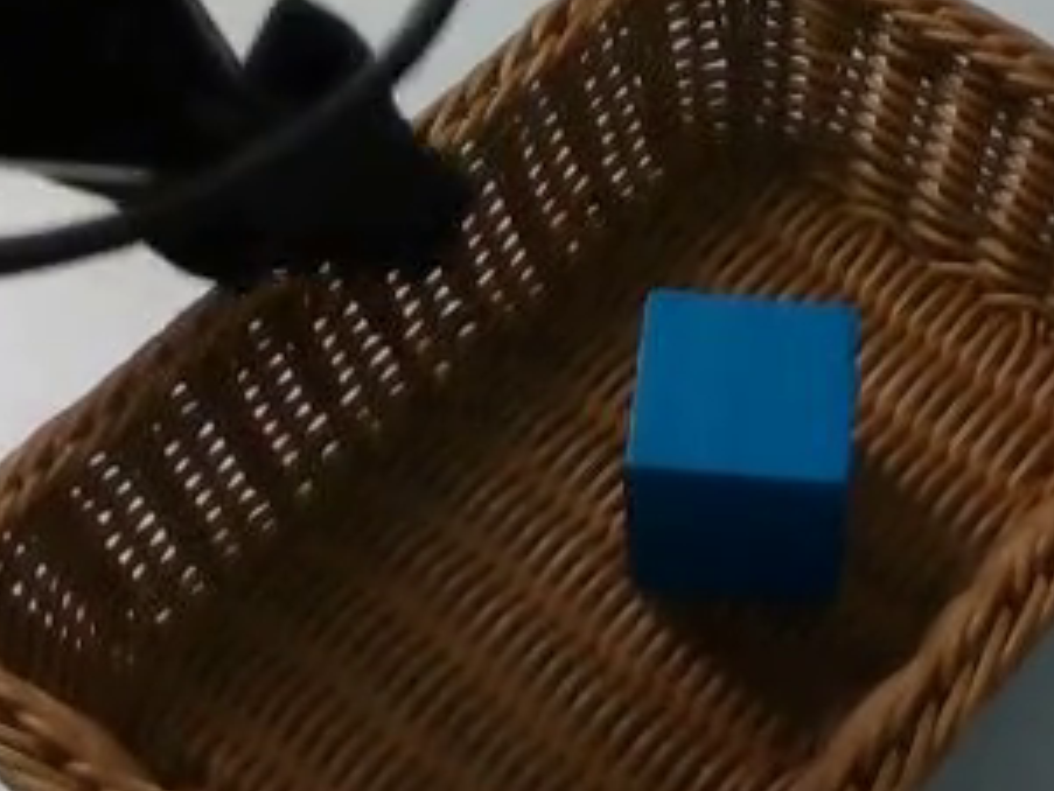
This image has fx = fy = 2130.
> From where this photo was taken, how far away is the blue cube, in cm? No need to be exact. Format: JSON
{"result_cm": 48}
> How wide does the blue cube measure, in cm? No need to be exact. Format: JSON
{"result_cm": 5}
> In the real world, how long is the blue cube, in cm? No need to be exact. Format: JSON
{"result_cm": 7}
